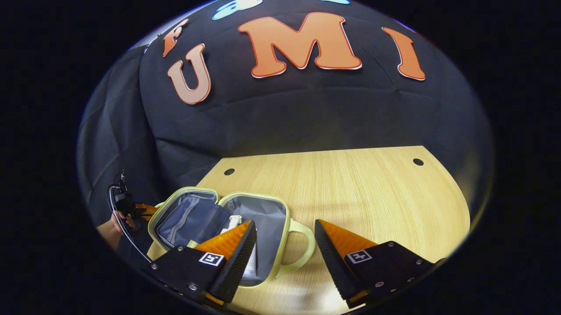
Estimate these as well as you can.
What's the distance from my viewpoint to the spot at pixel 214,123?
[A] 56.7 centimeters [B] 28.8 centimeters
[A] 56.7 centimeters
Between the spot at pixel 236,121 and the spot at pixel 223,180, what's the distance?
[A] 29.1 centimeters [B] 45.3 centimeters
[A] 29.1 centimeters
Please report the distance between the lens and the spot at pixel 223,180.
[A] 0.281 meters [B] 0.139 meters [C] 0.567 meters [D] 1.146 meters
[C] 0.567 meters
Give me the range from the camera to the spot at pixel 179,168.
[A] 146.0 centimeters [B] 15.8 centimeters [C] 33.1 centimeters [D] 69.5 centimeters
[D] 69.5 centimeters
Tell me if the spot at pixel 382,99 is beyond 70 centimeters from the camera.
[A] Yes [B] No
[B] No
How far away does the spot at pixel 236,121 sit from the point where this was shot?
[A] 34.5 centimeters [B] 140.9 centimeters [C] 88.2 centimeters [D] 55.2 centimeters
[D] 55.2 centimeters
